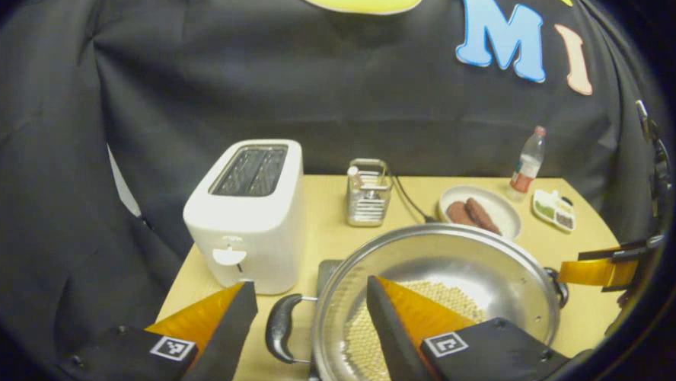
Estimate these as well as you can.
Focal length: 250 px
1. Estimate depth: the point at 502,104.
About 50 cm
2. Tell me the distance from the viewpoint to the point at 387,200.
About 41 cm
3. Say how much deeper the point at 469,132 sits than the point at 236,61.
About 16 cm
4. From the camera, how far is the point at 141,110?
About 43 cm
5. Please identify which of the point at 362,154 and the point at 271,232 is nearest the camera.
The point at 271,232
